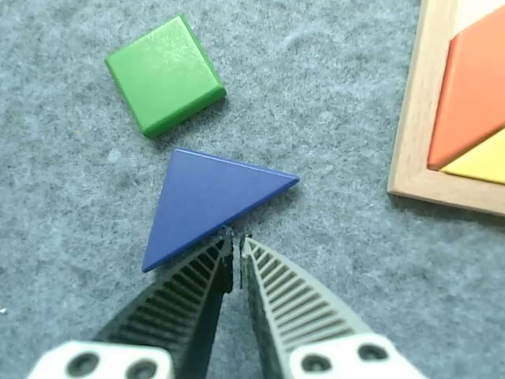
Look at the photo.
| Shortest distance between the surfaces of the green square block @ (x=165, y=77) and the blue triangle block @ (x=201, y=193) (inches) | 0.4 |
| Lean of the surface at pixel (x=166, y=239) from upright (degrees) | 89 |
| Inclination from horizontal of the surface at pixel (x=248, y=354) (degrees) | 0 |
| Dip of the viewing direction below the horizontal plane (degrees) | 82 |
